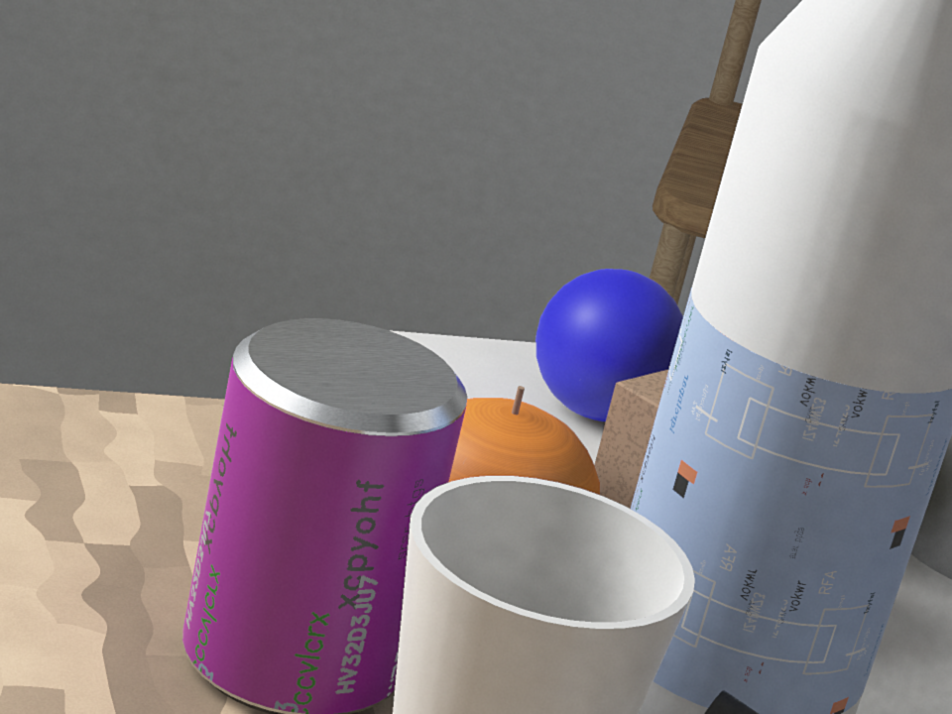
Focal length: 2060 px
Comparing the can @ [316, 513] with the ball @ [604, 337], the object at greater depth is the ball.
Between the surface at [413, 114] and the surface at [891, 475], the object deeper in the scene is the surface at [413, 114].
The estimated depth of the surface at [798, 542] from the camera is 60.8 cm.
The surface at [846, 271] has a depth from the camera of 57.5 cm.
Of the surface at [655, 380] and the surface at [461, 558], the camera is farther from the surface at [655, 380].
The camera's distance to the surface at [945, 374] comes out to 59.6 cm.
